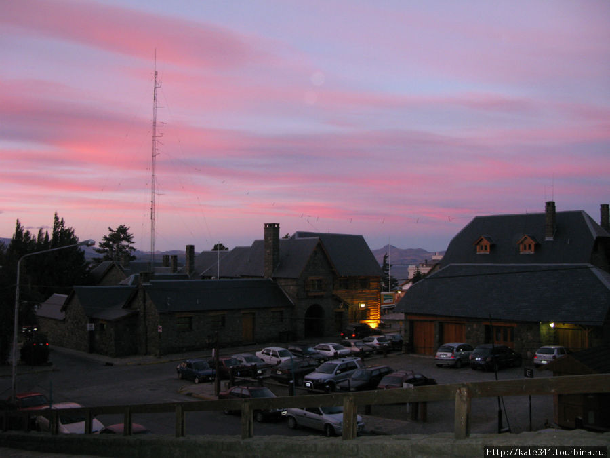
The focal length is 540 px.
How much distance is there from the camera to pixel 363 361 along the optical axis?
41.5 meters

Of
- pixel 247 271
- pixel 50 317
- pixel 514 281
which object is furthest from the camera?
pixel 247 271

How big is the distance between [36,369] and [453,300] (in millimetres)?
31521

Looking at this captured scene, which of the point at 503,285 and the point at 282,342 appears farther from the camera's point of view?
the point at 282,342

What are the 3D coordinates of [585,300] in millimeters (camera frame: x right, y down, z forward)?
(18499, 4698, 35844)

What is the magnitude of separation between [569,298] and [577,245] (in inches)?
405

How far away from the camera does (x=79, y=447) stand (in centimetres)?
1384

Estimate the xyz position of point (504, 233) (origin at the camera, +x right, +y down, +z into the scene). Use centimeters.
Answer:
(1836, 37, 4994)

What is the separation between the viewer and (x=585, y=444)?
531cm

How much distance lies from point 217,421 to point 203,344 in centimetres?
2413

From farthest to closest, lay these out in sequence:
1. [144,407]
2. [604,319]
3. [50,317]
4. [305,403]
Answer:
[50,317] > [604,319] > [144,407] > [305,403]

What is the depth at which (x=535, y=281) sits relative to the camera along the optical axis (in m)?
39.9

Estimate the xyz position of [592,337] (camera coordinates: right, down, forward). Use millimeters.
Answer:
(18577, 7002, 35062)

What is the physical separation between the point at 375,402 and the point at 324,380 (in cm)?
2334

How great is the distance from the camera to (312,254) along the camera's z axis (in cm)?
5619

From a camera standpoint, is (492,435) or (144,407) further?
(144,407)

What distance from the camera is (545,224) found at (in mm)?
48156

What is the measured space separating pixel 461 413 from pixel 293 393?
73.8 feet

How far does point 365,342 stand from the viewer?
149 ft

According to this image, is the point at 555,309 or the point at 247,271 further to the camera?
the point at 247,271

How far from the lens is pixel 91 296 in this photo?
4875 centimetres

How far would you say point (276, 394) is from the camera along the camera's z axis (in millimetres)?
29688

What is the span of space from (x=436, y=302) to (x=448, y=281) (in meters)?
2.68
